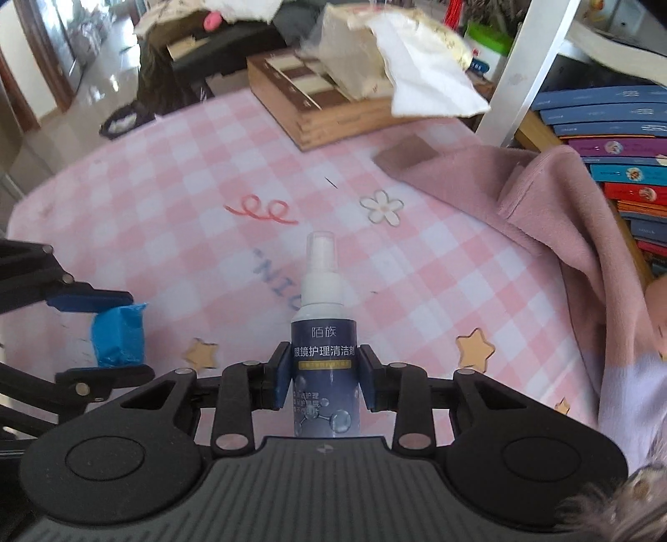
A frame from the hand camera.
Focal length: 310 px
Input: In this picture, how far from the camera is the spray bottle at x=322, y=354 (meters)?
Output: around 0.122m
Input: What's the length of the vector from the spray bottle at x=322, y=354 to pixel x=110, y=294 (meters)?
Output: around 0.139m
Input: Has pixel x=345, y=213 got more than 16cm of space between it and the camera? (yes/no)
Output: yes
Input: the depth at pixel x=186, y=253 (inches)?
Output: around 9.2in
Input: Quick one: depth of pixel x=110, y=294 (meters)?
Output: around 0.160m
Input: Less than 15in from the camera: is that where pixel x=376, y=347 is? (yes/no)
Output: yes
